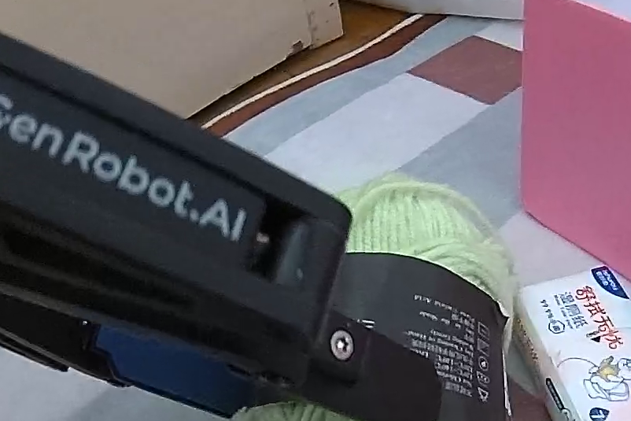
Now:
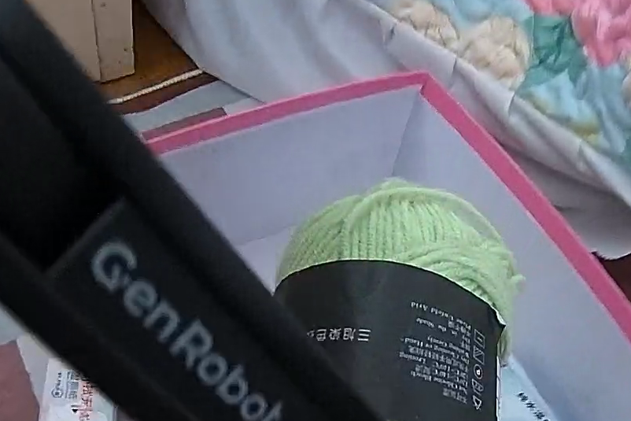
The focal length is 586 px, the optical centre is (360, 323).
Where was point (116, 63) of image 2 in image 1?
[324, 23]
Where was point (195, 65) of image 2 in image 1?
[408, 11]
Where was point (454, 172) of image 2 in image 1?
out of view
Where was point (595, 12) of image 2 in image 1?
out of view
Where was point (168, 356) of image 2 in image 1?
on the gripper
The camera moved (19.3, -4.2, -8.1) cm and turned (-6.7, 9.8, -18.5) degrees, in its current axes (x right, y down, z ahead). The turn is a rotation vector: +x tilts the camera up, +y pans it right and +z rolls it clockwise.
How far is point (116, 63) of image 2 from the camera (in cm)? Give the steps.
Same point in image 1: (324, 23)
Lens distortion: too large to triangulate
Depth by eye ≈ 42.2 cm
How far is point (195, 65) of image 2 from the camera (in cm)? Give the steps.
Same point in image 1: (408, 11)
Lens distortion: too large to triangulate
Depth by eye ≈ 45.9 cm
